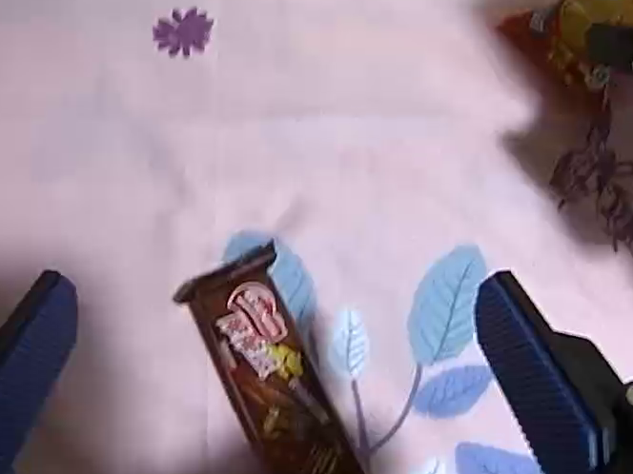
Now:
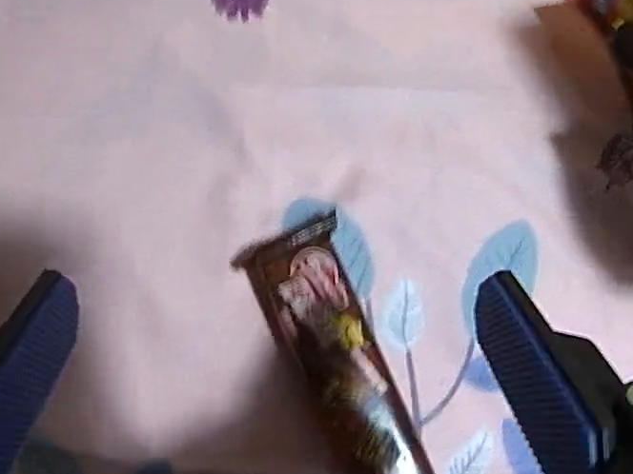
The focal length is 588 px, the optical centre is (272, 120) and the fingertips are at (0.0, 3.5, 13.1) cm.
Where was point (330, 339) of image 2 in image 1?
[268, 370]
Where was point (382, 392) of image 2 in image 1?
[324, 422]
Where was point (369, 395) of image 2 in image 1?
[311, 425]
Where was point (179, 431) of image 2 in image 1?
[128, 461]
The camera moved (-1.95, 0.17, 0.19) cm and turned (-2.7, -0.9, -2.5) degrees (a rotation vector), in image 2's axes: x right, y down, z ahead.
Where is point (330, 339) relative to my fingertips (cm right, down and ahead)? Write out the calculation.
In image 1: (268, 370)
Lens distortion: significant, but it mostly cancels in the depth
Corrected for the turn = (268, 370) rotated by (2.7, 0.9, 2.5) degrees = (267, 338)
Parallax in x = 267 − 330 = -63 px
Pixels from centre = 267 − 272 = -5 px
Depth = (focal length × move right − pixels from centre × move ahead) ÷ parallax = (588 × (-1.95) − (-5) × 0.19) ÷ (-63) = (-1146.6 − (-0.95)) ÷ (-63) = -1145.65 ÷ (-63) = 18.2 cm
Right of the camera ≈ 1.9 cm
Down from the camera ≈ 7.2 cm
Offset = (right, down, depth) − fingertips = (1.9, 7.2, 18.2) − (0.0, 3.5, 13.1) = (1.9, 3.7, 5.1) cm
Between the fingers? no
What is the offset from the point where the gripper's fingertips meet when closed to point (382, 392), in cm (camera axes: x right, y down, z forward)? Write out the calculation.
In image 1: (324, 422)
Lens distortion: too large to triangulate
Depth ≈ 16.6 cm
Right of the camera ≈ 3.4 cm
Down from the camera ≈ 8.5 cm
Offset = (right, down, depth) − fingertips = (3.4, 8.5, 16.6) − (0.0, 3.5, 13.1) = (3.4, 5.0, 3.5) cm
Between the fingers? no
